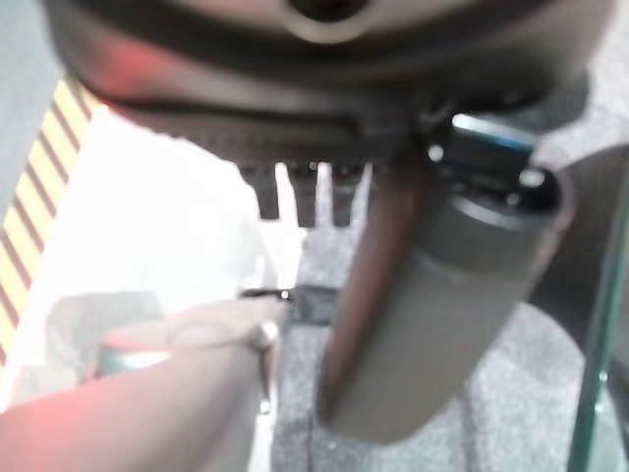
Which is nearer in depth, pixel (519,373) or pixel (351,105)? Pixel (351,105).
Seen from the camera, which is farther off, pixel (386,333) or pixel (111,434)? Pixel (111,434).
What is the depth value of pixel (276,214) (millimetres)? 164 mm.
How far is pixel (104,97) from me, looking through this camera (millimetres)? 53 mm.
